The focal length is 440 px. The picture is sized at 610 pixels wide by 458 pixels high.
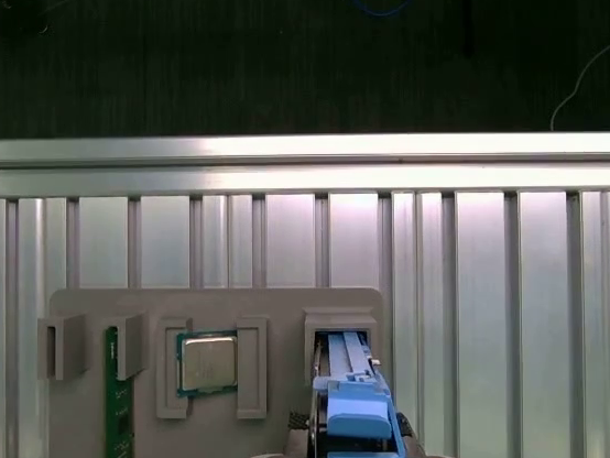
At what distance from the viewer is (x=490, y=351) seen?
26.6 centimetres

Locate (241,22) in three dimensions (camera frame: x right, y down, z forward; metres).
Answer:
(-0.162, -0.527, 1.132)

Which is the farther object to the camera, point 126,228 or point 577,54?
point 577,54

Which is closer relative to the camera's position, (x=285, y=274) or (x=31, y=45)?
(x=285, y=274)

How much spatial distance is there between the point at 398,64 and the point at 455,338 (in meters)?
0.98

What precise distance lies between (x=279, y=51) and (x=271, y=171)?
94.7cm

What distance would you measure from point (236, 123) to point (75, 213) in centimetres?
88.1

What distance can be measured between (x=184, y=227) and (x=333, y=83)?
0.93 m

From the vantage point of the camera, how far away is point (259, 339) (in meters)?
0.26

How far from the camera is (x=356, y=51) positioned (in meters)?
1.12

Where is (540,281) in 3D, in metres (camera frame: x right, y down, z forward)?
(0.148, 0.033, 0.267)

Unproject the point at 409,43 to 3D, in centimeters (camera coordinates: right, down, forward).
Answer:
(26.5, -47.2, 111.3)

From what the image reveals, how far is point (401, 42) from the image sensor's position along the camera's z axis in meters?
1.11

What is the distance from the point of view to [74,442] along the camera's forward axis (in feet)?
0.87

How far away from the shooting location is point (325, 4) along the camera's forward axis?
112.6cm

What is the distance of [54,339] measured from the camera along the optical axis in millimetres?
251

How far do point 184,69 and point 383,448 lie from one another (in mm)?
1166

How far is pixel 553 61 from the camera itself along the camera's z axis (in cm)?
110.0

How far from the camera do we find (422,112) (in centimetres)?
110.5

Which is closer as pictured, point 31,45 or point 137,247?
point 137,247

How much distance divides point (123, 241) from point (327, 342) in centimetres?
14.5
